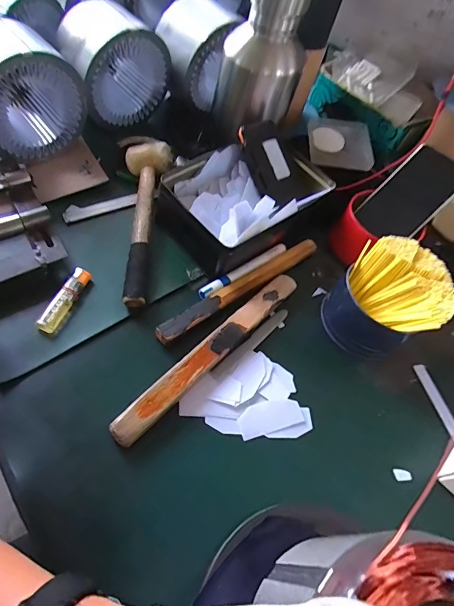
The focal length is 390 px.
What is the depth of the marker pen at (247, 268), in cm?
49.7
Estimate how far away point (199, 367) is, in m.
0.41
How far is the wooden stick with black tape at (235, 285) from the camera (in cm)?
48.0
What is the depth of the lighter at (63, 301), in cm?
44.6
